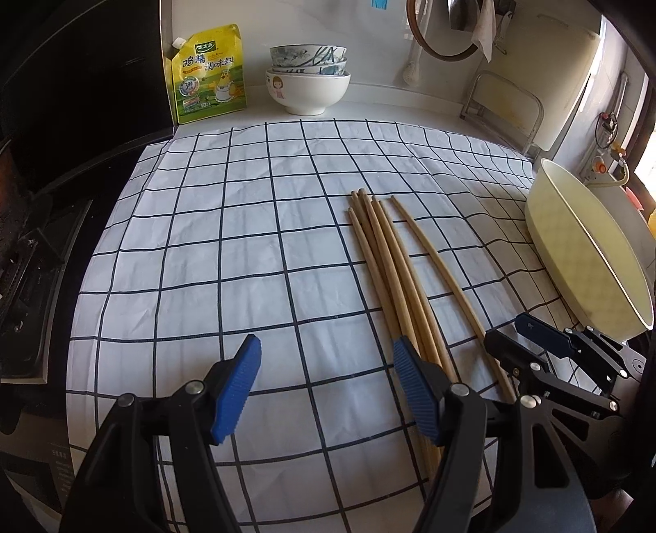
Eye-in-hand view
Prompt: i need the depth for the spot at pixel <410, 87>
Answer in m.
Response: 0.434 m

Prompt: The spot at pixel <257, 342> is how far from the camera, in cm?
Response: 11.6 cm

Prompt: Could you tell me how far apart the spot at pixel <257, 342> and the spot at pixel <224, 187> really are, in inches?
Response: 6.7 in

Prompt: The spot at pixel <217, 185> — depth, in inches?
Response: 8.7 in

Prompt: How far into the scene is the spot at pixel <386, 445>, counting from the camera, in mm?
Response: 115 mm

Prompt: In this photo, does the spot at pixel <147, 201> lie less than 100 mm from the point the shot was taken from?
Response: no

